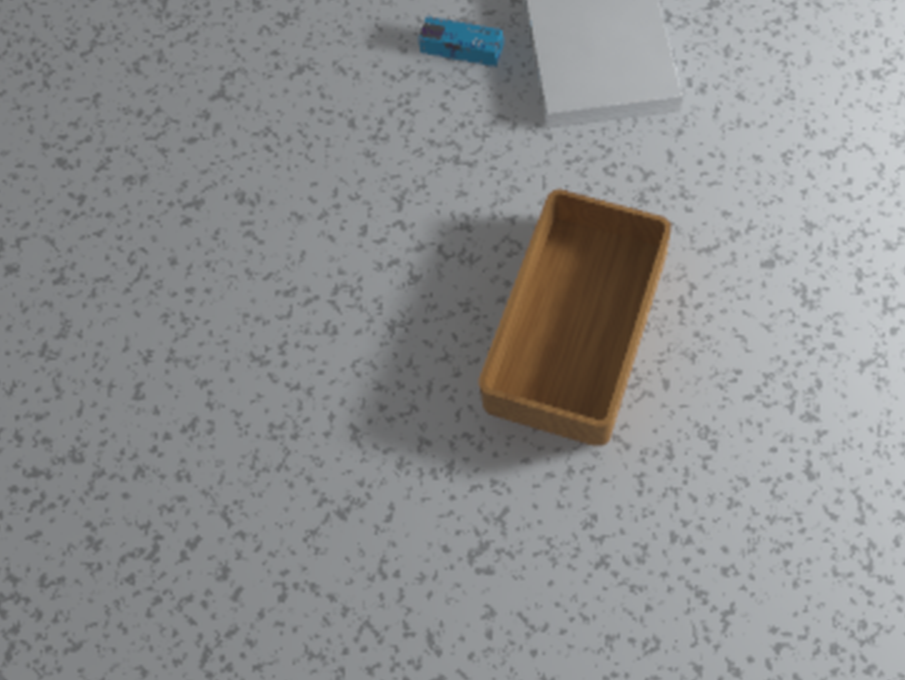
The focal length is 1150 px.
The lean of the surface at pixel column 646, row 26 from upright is 90°.
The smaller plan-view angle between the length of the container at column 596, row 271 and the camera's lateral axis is 70°.
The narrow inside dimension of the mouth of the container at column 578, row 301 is 8cm.
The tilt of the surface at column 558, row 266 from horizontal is 0°.
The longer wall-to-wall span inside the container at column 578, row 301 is 15cm.
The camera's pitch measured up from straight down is 25°.
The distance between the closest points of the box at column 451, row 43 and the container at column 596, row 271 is 14cm.
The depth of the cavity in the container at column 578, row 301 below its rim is 3cm.
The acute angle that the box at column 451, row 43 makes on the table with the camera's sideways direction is 16°.
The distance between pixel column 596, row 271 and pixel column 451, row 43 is 21cm.
